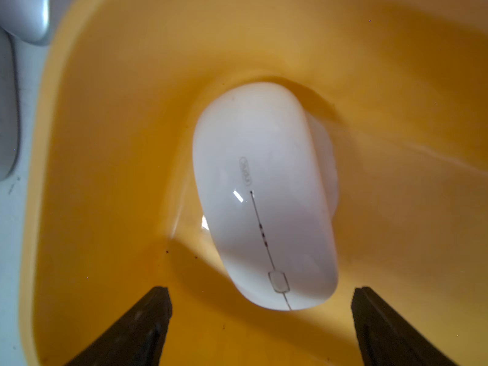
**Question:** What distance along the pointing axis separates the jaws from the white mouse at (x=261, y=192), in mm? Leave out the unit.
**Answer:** 16

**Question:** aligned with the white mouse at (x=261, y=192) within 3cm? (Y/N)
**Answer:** N

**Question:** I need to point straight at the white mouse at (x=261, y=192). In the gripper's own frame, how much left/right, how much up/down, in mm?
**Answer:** left by 2, up by 44

